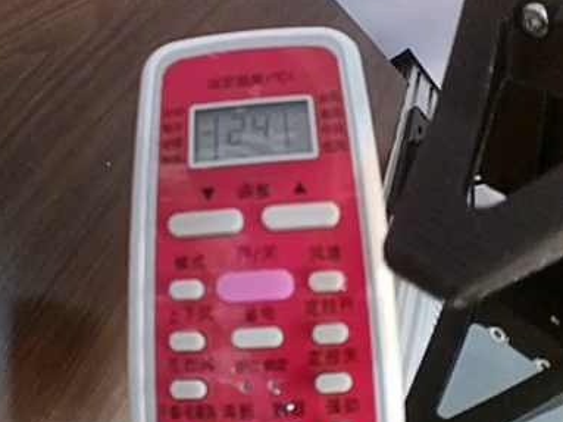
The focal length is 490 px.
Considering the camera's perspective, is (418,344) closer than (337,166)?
No

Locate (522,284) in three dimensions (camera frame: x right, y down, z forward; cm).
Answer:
(8.2, 2.3, 15.5)

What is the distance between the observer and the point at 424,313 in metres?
0.428

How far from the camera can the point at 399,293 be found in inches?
16.31

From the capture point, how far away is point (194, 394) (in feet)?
0.285

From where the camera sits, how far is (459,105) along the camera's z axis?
8.4 centimetres

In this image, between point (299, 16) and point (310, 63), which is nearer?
point (310, 63)

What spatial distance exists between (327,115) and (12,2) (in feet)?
0.844

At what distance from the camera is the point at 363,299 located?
3.68 inches

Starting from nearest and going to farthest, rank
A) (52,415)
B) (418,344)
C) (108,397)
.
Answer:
(52,415), (108,397), (418,344)

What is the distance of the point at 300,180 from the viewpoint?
0.104m

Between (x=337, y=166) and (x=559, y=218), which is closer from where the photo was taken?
(x=559, y=218)

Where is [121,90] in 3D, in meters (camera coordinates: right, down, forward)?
(-0.099, -0.077, 0.295)

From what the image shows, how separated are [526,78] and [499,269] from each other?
5.4 cm

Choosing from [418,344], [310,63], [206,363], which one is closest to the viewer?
[206,363]

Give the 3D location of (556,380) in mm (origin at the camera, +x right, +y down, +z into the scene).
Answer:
(84, 49, 128)

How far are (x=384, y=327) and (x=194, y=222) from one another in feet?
0.142

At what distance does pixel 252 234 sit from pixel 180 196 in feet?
0.059

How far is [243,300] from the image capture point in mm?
94

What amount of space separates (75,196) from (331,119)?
181 mm

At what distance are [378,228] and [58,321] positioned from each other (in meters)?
0.175

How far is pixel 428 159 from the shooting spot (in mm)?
79

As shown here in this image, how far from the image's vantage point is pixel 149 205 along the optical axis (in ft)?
0.341
